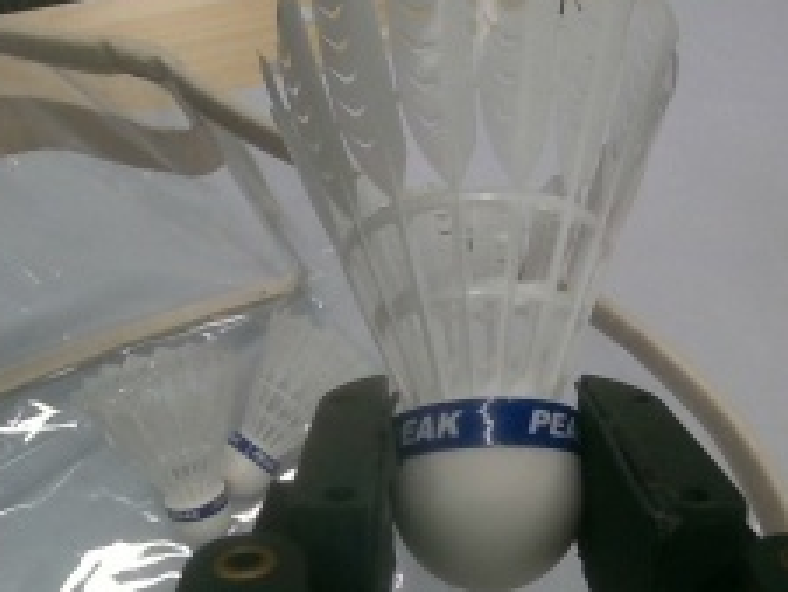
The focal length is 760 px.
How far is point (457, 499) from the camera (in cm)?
9.3
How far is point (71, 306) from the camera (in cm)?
35.1
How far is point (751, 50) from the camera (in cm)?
55.9
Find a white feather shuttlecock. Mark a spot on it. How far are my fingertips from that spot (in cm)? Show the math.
Where the fingertips would meet: at (475, 446), depth ≈ 11.4 cm
White feather shuttlecock: at (309, 359), depth ≈ 32.3 cm
Forward = object depth − fingertip depth = 32.3 − 11.4 = 20.9 cm
Right of the fingertips ≈ -5.3 cm
Down from the fingertips ≈ -2.3 cm
Total distance = √(forward² + right² + down²) = √(20.9² + (-5.3)² + (-2.3)²) = 21.7 cm
